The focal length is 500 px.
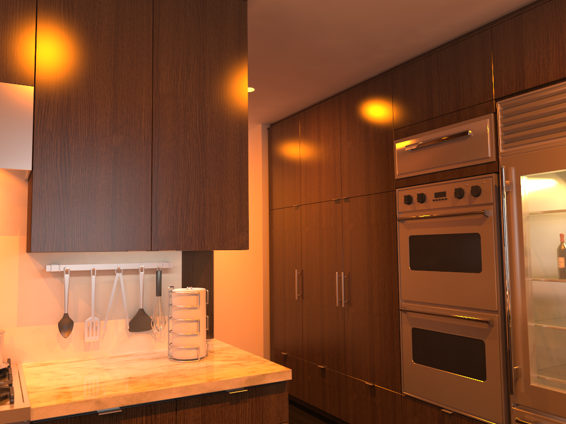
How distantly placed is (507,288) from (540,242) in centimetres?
27

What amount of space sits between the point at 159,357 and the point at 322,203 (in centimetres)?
218

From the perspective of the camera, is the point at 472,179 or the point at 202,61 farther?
the point at 472,179

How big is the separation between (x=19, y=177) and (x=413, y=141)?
86.5 inches

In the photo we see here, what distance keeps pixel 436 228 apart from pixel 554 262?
2.41 feet

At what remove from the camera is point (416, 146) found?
3.10 metres

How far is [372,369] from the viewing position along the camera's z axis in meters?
3.46

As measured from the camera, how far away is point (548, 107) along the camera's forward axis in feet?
7.85

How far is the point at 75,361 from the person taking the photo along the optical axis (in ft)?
6.93

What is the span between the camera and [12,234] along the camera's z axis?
2095mm

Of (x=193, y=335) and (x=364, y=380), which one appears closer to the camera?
(x=193, y=335)

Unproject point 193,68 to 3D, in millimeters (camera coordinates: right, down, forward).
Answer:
(-391, -631, 2215)

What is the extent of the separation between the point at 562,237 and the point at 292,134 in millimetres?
2604

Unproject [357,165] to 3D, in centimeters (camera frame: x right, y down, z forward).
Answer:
(54, -34, 367)

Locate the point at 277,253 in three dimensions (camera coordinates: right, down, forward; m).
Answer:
(-0.06, 0.38, 4.69)

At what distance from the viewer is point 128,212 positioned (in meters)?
2.03

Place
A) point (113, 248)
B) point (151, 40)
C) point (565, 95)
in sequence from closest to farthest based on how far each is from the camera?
point (113, 248) → point (151, 40) → point (565, 95)

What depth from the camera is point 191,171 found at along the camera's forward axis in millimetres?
2174

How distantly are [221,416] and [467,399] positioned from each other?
157cm

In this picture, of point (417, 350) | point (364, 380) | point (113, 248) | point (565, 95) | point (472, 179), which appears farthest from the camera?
point (364, 380)

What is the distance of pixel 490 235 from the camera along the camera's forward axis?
2644mm

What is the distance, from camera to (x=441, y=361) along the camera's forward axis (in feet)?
9.59

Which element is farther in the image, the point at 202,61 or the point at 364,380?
the point at 364,380
